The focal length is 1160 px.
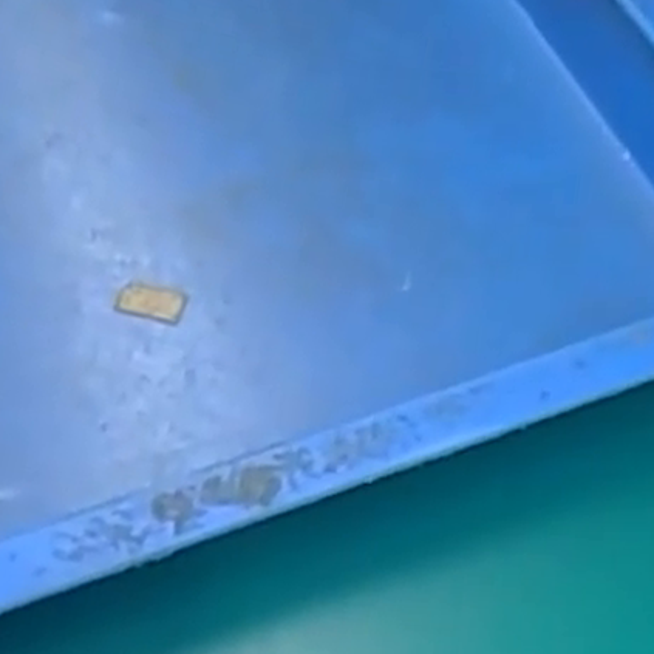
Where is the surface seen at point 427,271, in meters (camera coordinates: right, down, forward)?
(0.031, -0.017, 0.358)

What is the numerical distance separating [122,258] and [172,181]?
1.40 inches

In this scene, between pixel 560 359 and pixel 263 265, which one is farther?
pixel 263 265

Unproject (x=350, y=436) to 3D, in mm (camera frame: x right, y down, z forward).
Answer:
(6, 27, 286)

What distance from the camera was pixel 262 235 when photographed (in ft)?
1.200

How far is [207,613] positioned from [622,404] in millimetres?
119

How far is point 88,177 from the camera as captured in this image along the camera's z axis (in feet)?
1.243

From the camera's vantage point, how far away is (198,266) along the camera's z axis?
357 mm

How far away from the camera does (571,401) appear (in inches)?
11.57

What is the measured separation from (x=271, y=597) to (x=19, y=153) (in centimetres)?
17.5

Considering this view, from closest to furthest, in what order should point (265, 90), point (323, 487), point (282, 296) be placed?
1. point (323, 487)
2. point (282, 296)
3. point (265, 90)

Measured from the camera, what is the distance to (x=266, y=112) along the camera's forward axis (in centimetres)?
39.0

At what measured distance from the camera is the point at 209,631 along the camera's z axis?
0.310m

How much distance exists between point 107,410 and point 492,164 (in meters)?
0.149

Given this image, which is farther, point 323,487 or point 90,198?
point 90,198

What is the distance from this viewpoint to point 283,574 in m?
0.300

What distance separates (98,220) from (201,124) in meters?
0.054

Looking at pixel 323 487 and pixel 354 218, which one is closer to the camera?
pixel 323 487

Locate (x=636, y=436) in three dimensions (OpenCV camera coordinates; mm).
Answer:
(84, 30, 312)

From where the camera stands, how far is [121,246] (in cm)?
36.0

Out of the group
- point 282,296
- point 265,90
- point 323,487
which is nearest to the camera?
point 323,487

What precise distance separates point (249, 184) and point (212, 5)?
0.112 metres

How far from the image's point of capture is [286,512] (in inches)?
11.06
